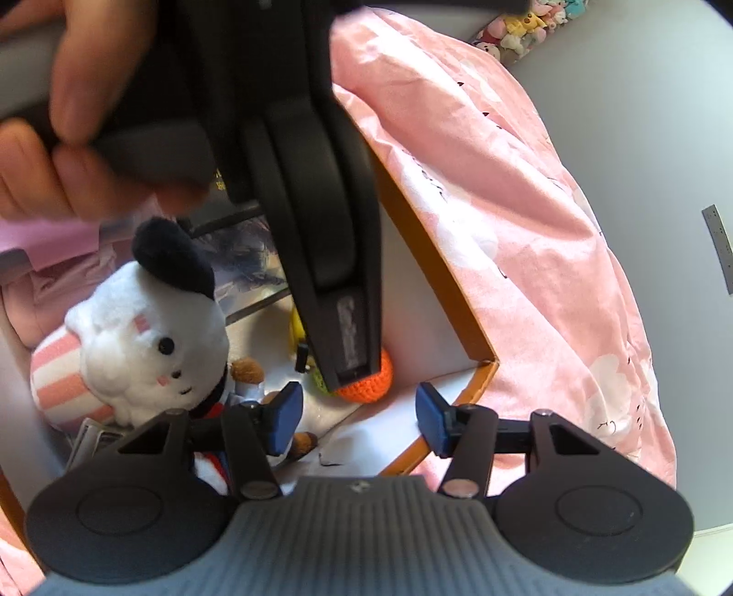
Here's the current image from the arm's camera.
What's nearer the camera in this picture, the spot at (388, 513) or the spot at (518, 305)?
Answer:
spot at (388, 513)
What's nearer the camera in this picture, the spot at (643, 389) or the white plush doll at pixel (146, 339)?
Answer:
white plush doll at pixel (146, 339)
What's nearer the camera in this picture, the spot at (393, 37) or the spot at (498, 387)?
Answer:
spot at (498, 387)
